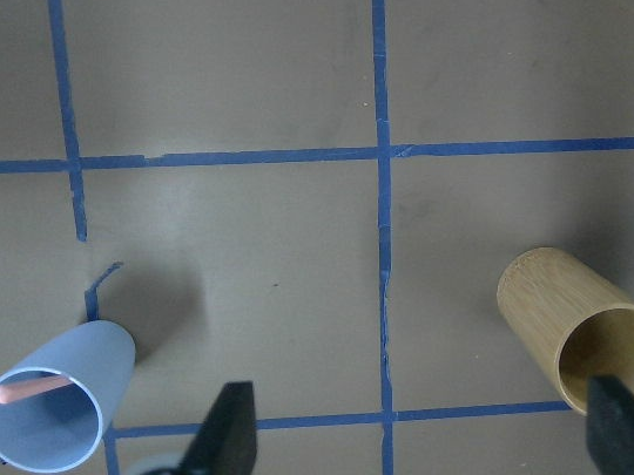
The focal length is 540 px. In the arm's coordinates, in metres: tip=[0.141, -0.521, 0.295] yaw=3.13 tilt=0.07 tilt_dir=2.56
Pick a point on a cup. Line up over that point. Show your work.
Cup: at (63, 411)
Where the gripper would land: (371, 218)
Error right in the picture: about -0.239 m
Error up in the picture: about -0.137 m
Picture right, in the arm's axes = (cos(yaw), sin(yaw)) = (cos(3.13), sin(3.13)) = (-1.000, 0.012)
Picture up, in the arm's axes = (-sin(yaw), cos(yaw)) = (-0.012, -1.000)
Move = error right * picture right + error up * picture up = -0.239 * (-1.000, 0.012) + (-0.137) * (-0.012, -1.000) = (0.241, 0.134) m
Target = tip + move = (0.141, -0.521) + (0.241, 0.134) = (0.382, -0.387) m
Length of the move = sqrt(0.241^2 + 0.134^2) = 0.276 m
Lined up before moving (within 0.02 m)? 0.276 >= 0.02, so no
